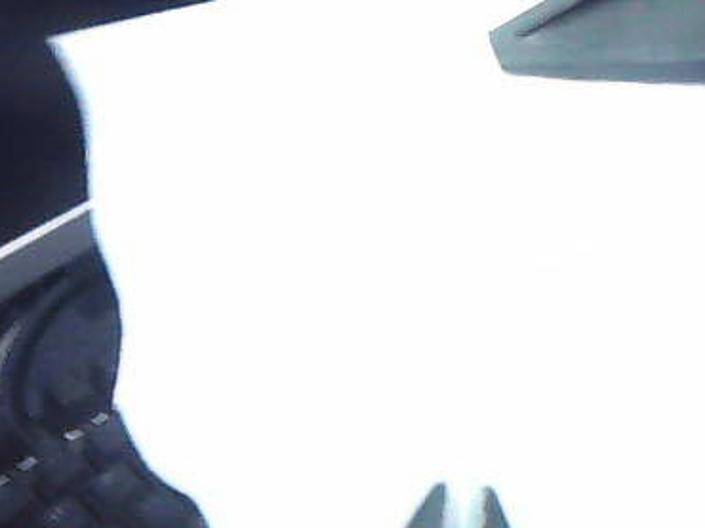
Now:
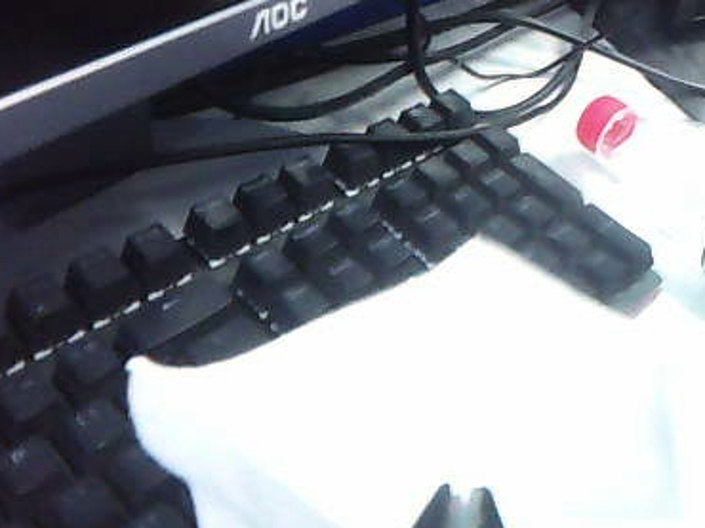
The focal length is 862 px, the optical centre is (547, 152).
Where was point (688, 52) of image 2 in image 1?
hidden
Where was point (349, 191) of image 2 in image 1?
hidden
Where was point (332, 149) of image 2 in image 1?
hidden
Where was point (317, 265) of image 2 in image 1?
hidden
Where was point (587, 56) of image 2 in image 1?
hidden
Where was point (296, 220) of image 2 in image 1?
hidden
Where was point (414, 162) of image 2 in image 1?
hidden
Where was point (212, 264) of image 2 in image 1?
hidden
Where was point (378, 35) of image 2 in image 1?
hidden
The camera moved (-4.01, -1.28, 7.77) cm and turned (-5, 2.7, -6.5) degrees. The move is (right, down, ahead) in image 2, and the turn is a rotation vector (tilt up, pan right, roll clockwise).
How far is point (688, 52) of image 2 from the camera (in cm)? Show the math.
Match in image 1: hidden, so can't triangulate
Depth by eye ≈ 57.9 cm
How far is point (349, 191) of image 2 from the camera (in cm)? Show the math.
Match in image 1: hidden, so can't triangulate
Depth by eye ≈ 35.1 cm
